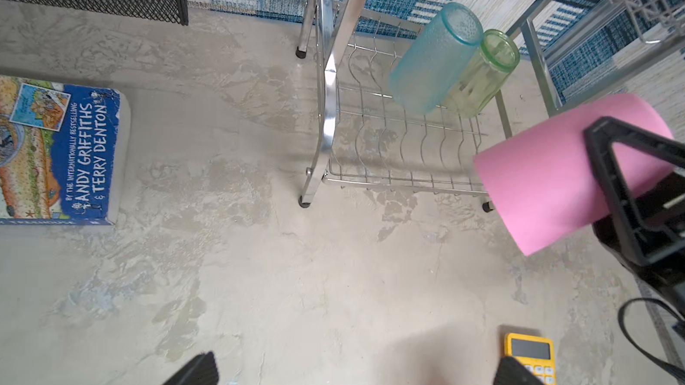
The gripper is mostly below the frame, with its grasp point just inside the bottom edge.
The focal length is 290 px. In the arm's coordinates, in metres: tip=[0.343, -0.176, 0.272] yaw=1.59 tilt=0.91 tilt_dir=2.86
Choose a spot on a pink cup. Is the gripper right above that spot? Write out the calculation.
Pink cup: pixel (548, 170)
Spot straight below the gripper: (270, 346)
Error right in the picture ≈ 0.145 m
Error up in the picture ≈ 0.102 m
Picture right, in the arm's axes = (cos(yaw), sin(yaw)) = (cos(1.59), sin(1.59)) = (-0.019, 1.000)
Picture up, in the arm's axes = (-sin(yaw), cos(yaw)) = (-1.000, -0.019)
Move = error right * picture right + error up * picture up = 0.145 * (-0.019, 1.000) + 0.102 * (-1.000, -0.019) = (-0.105, 0.143) m
Target = tip + move = (0.343, -0.176) + (-0.105, 0.143) = (0.238, -0.033) m
Length of the move = sqrt((-0.105)^2 + 0.143^2) = 0.177 m
Lined up (within 0.02 m)? 0.177 >= 0.02, so no
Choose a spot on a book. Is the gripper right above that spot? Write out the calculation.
Book: pixel (37, 148)
Spot straight below the gripper: (270, 346)
Error right in the picture ≈ -0.233 m
Error up in the picture ≈ 0.167 m
Picture right, in the arm's axes = (cos(yaw), sin(yaw)) = (cos(1.59), sin(1.59)) = (-0.019, 1.000)
Picture up, in the arm's axes = (-sin(yaw), cos(yaw)) = (-1.000, -0.019)
Move = error right * picture right + error up * picture up = -0.233 * (-0.019, 1.000) + 0.167 * (-1.000, -0.019) = (-0.163, -0.236) m
Target = tip + move = (0.343, -0.176) + (-0.163, -0.236) = (0.180, -0.412) m
Length of the move = sqrt((-0.163)^2 + (-0.236)^2) = 0.287 m
Lined up (within 0.02 m)? 0.287 >= 0.02, so no
